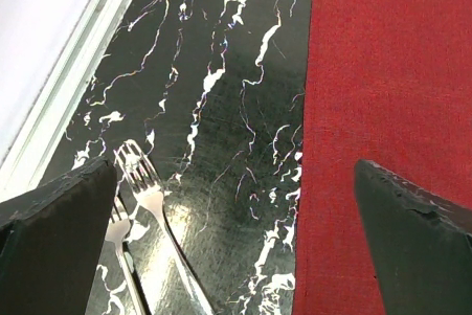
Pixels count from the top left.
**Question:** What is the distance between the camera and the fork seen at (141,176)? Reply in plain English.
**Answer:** Looking through the camera, the fork seen at (141,176) is about 0.375m away.

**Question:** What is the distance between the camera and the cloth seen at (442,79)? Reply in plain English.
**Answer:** Looking through the camera, the cloth is about 0.397m away.

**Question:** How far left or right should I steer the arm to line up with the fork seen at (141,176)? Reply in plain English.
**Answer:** To line the gripper up with the fork seen at (141,176), it needs to move 0.091m left.

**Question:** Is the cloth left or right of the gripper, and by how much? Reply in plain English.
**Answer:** The left/right displacement of the cloth relative to the tool tip is 0.196m right.

